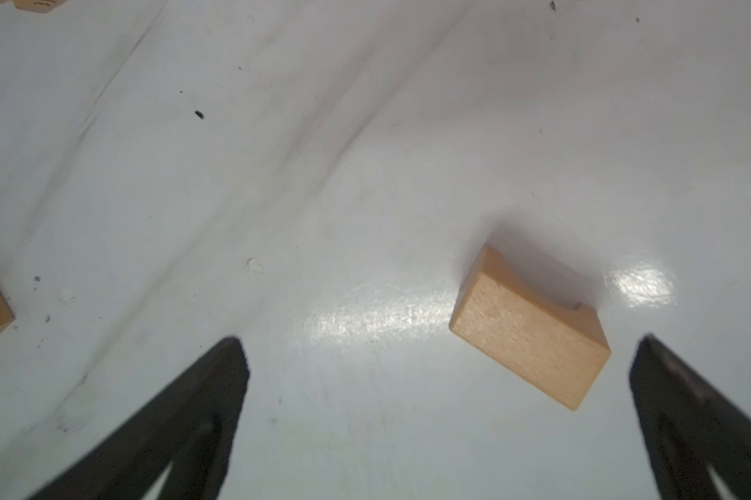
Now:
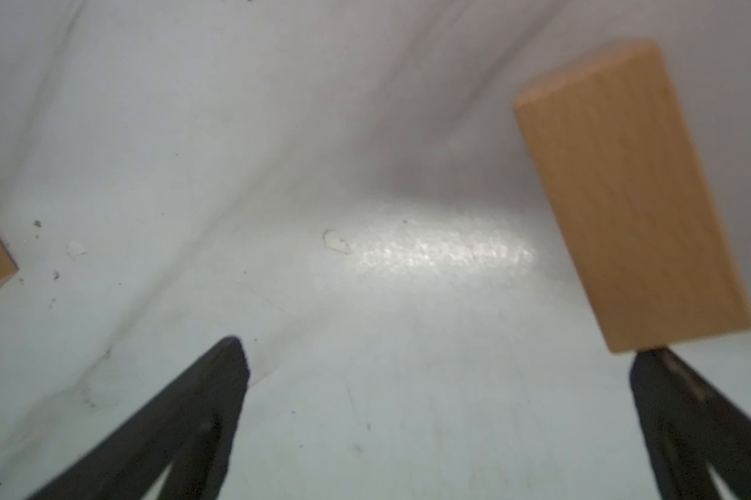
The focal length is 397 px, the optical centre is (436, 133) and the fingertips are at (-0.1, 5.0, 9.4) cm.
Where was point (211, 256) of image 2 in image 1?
[171, 287]
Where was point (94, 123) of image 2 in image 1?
[91, 201]
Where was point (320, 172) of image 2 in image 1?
[245, 220]
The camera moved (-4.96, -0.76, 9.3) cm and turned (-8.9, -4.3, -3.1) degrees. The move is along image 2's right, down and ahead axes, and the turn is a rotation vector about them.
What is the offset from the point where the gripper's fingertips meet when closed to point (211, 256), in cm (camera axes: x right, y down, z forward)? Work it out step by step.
Same point in image 1: (171, 287)
Lens distortion: small, but non-square pixels can throw off triangulation
Depth by eye ≈ 15.8 cm
Right of the camera ≈ -9.0 cm
Down from the camera ≈ 4.6 cm
Offset = (right, down, depth) - fingertips = (-9.0, 4.6, 15.8) - (-0.1, 5.0, 9.4) = (-8.9, -0.4, 6.4) cm
Between the fingers? no
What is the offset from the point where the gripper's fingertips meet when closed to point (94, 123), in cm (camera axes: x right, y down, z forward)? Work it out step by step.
Same point in image 1: (91, 201)
Lens distortion: small
Without the rotation = (91, 201) rotated by (8.9, 4.3, 3.1) degrees = (142, 120)
Parallax in x = 142 - 94 = 48 px
Pixels from centre = 142 - 436 = -294 px
Depth = (focal length · move right - pixels from centre · move ahead) / parallax = (397 · (-4.96) - (-294) · 9.3) / 48 = (-1969.12 - (-2734.2)) / 48 = 765.08 / 48 = 15.9 cm
Right of the camera = (x - centre x) · depth / focal length = (94 - 436) · 15.9 / 397 = -13.7 cm
Down from the camera = (y - centre y) · depth / focal length = (123 - 133) · 15.9 / 397 = -0.4 cm
Offset = (right, down, depth) - fingertips = (-13.7, -0.4, 15.9) - (-0.1, 5.0, 9.4) = (-13.6, -5.4, 6.5) cm
Between the fingers? no
